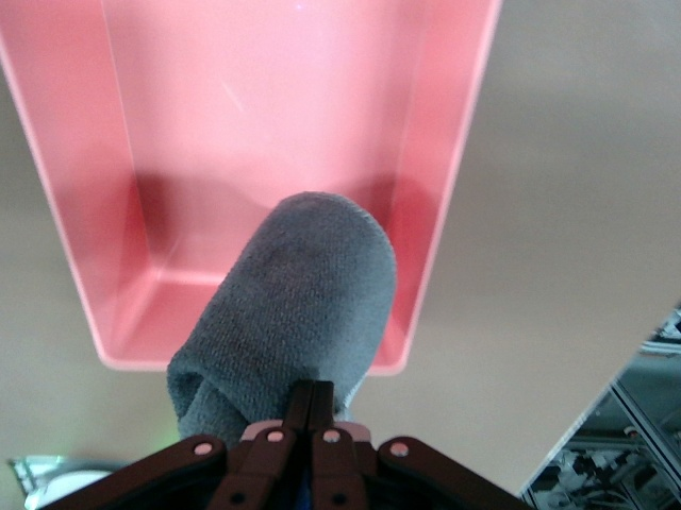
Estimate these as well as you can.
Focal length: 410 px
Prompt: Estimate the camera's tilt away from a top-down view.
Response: 33°

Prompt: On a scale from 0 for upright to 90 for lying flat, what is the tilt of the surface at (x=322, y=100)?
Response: 90°

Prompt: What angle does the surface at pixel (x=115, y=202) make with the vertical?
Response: 5°

